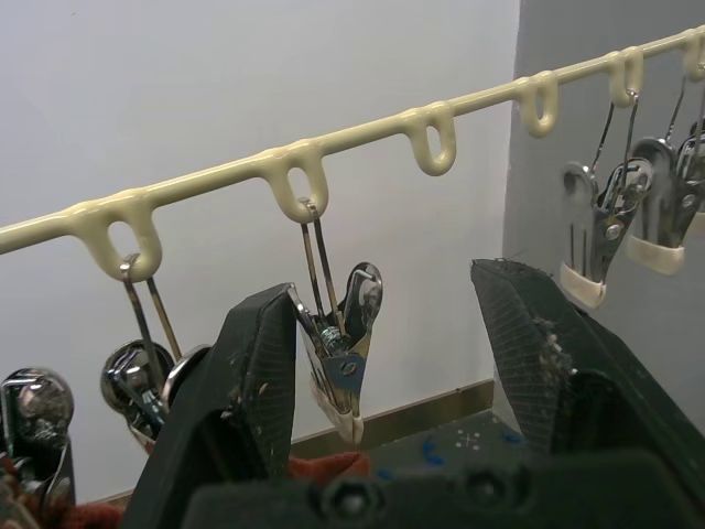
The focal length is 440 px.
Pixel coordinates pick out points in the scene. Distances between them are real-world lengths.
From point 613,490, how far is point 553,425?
0.060 ft

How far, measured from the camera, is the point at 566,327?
7.0 cm

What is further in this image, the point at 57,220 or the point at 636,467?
the point at 57,220

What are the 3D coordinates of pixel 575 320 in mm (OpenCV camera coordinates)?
(36, 9, 72)

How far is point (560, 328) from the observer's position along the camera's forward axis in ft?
0.229

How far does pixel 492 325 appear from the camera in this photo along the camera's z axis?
3.69 inches

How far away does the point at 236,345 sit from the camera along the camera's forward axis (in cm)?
7.5

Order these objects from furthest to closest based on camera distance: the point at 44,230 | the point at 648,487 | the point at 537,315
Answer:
1. the point at 44,230
2. the point at 537,315
3. the point at 648,487

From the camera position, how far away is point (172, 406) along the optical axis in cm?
6.8

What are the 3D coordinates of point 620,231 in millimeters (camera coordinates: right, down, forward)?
(114, -15, 185)

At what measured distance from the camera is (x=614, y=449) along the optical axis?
6.5 cm

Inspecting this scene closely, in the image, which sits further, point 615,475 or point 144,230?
point 144,230

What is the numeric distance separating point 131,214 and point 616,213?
0.605ft

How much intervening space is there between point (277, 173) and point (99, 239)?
0.047m

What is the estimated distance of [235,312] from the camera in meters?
0.088

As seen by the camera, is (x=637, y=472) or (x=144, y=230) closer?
(x=637, y=472)

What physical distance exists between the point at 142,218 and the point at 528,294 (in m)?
0.092

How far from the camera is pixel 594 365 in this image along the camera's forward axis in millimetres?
65

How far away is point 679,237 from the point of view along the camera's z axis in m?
0.174

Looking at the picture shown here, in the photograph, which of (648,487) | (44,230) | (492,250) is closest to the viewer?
(648,487)

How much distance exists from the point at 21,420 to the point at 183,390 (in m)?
0.085

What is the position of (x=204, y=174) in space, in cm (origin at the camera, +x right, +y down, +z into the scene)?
(-3.9, -2.3, 11.0)
